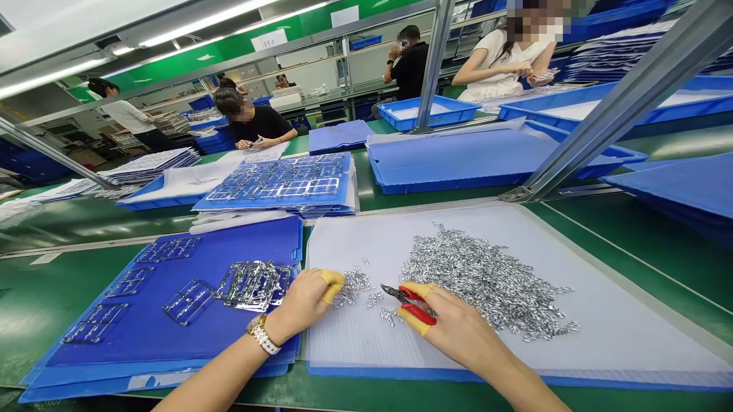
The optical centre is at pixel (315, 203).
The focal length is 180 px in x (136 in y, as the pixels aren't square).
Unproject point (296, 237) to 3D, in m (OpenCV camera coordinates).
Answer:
(-0.052, 0.121, 0.475)

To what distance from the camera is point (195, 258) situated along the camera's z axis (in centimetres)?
49.3

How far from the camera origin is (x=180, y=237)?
567 millimetres

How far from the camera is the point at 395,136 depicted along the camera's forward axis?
0.75m

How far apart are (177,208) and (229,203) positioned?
0.83 meters

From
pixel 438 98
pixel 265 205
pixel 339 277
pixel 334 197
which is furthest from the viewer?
pixel 438 98

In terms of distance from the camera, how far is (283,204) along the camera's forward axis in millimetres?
505

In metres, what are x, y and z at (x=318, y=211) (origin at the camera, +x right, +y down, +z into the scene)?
(0.008, 0.027, 0.459)

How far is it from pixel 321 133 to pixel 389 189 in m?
0.80

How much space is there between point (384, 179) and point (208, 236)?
1.899 feet

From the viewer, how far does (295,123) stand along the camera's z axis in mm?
3559

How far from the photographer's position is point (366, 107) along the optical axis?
2772 millimetres

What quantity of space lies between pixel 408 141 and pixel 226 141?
2633 millimetres

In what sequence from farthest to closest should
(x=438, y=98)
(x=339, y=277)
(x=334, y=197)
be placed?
(x=438, y=98) → (x=334, y=197) → (x=339, y=277)

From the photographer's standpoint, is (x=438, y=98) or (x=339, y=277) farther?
(x=438, y=98)

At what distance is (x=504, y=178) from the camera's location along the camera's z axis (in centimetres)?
47.1

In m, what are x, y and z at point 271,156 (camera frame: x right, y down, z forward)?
(-0.261, -0.367, 1.058)

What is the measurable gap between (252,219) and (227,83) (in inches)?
44.75

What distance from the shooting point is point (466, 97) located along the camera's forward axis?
117.9cm

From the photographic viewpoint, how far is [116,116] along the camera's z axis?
200.8 centimetres

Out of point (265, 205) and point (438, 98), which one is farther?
point (438, 98)

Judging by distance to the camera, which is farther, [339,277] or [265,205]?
[265,205]

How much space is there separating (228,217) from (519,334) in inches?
27.56
